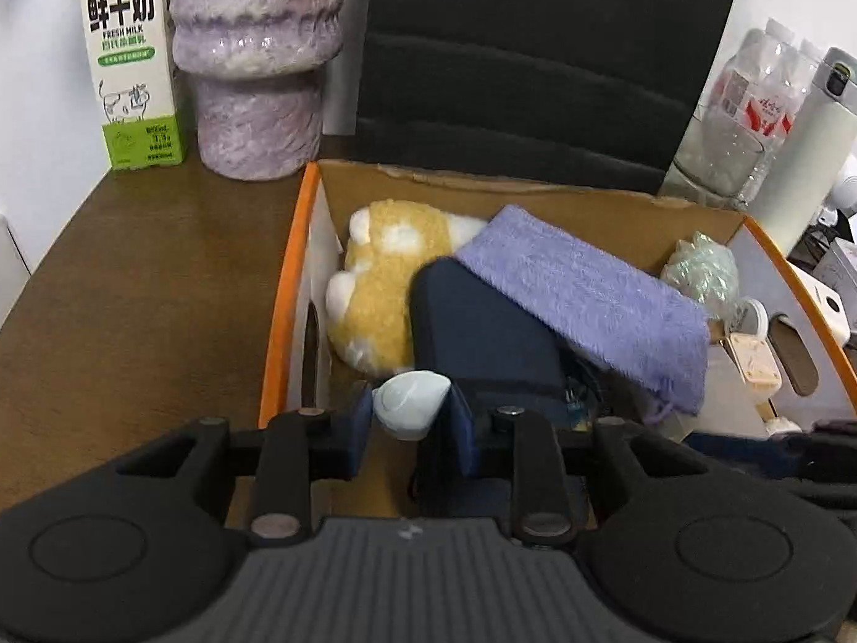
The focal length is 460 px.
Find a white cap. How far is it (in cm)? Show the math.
Position in the image: (408, 403)
Edges: (390, 433), (421, 370)
Span in the image = √((421 - 390)² + (433 - 370)²) = 70 px
True span ≈ 2.4 cm
Depth = focal length · true span / span in the image = 460 · 2.4 / 70 = 15.8 cm
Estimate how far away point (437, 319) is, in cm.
19.2
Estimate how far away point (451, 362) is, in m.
0.179
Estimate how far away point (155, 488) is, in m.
0.062
